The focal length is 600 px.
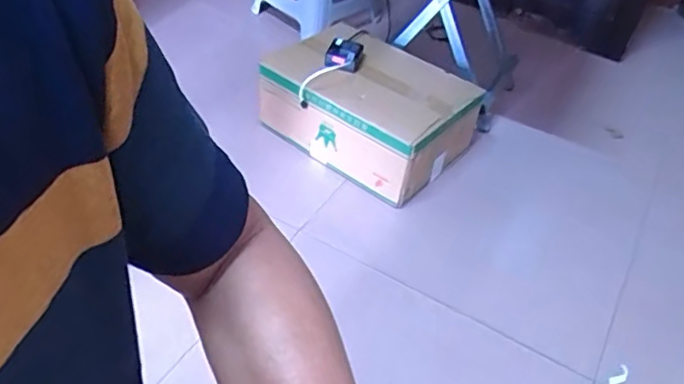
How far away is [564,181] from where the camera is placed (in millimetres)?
1464

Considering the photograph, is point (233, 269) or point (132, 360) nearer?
point (132, 360)

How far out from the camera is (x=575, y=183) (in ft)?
4.784

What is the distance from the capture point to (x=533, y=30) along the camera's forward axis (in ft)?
6.562

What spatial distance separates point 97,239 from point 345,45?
1.118m

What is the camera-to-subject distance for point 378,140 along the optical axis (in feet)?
3.971

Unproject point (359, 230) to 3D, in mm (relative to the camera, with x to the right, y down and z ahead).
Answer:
(42, 91, 1429)

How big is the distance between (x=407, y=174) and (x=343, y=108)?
7.47 inches

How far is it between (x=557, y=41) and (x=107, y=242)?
76.40 inches

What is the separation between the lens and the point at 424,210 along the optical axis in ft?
4.427

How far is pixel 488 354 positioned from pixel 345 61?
0.666 m

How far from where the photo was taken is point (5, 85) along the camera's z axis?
211mm

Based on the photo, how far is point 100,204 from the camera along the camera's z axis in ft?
0.870

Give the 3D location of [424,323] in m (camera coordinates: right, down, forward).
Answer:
(0.156, 0.249, 1.147)

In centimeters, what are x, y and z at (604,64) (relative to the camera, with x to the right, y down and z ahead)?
(77.3, -37.7, 176.0)

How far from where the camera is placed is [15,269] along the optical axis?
221 mm

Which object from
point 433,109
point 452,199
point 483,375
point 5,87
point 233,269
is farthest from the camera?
point 452,199

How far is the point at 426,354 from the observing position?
116.5cm

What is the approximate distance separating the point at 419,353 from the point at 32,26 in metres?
1.059

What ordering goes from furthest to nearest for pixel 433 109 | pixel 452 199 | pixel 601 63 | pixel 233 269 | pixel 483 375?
pixel 601 63
pixel 452 199
pixel 433 109
pixel 483 375
pixel 233 269

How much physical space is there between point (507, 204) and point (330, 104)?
0.509 m

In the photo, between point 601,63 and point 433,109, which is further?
point 601,63

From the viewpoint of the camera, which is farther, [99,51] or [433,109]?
[433,109]
